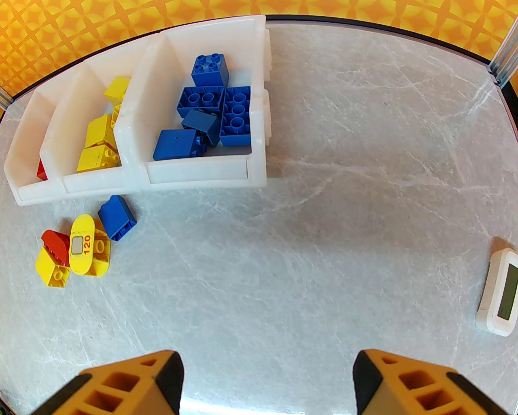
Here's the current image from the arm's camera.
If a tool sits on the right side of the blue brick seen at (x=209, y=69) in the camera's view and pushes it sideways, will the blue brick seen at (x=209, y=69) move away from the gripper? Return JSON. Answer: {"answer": "yes"}
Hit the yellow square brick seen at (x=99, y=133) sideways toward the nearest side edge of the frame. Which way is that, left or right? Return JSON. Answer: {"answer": "left"}
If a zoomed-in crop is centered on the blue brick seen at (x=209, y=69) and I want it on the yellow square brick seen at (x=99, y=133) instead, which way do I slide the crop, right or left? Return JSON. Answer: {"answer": "left"}
